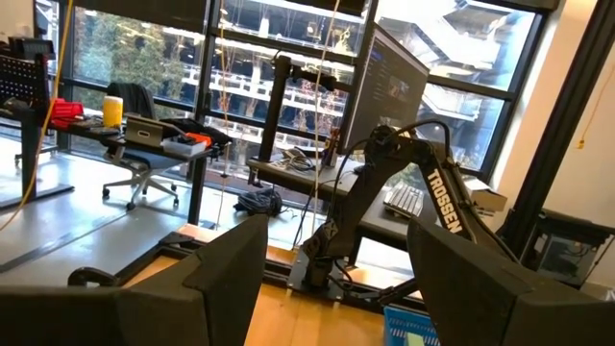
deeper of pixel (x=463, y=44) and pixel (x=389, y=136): Pixel (x=463, y=44)
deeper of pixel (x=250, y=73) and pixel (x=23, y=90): Pixel (x=250, y=73)
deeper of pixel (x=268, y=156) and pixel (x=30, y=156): Pixel (x=30, y=156)
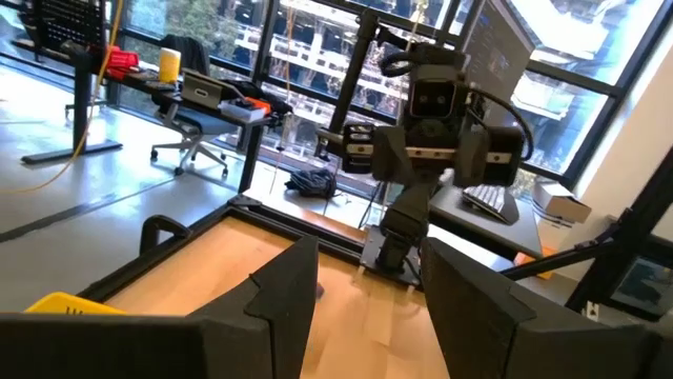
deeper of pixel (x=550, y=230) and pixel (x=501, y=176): Pixel (x=550, y=230)
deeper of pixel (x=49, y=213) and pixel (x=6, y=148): Pixel (x=6, y=148)
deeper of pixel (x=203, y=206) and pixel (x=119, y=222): Pixel (x=203, y=206)
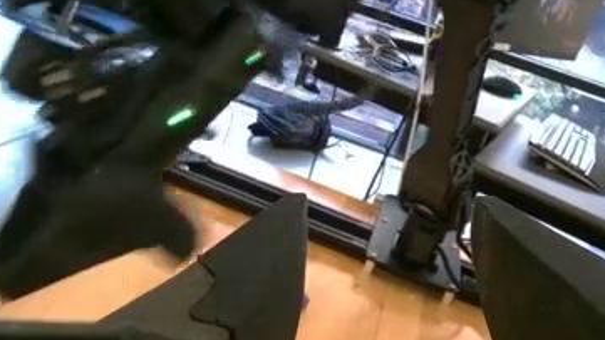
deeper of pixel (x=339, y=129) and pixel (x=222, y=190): Pixel (x=339, y=129)
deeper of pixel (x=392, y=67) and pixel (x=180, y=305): Pixel (x=392, y=67)
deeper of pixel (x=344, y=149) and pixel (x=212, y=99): Pixel (x=344, y=149)
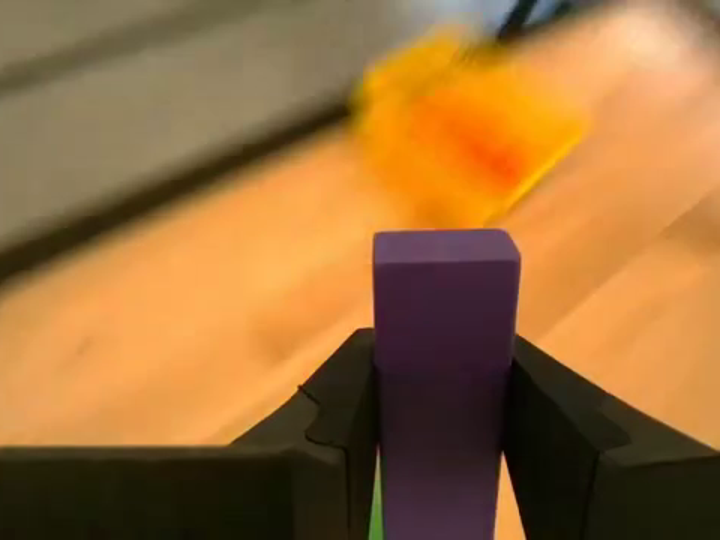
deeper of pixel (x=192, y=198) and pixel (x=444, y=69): Pixel (x=444, y=69)
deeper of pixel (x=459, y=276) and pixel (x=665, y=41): Pixel (x=665, y=41)
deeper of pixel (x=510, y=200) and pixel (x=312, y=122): Pixel (x=312, y=122)
